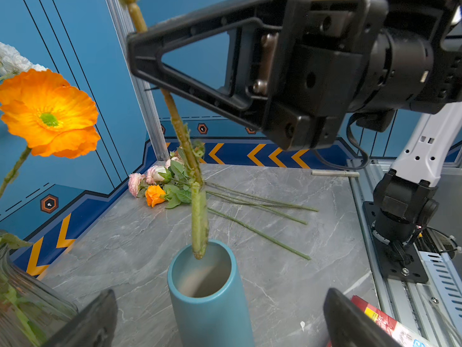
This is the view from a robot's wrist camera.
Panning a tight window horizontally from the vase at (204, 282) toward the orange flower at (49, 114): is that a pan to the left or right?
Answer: Left
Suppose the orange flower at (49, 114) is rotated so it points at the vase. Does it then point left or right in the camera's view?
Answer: Right
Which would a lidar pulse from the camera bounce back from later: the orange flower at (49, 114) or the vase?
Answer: The vase
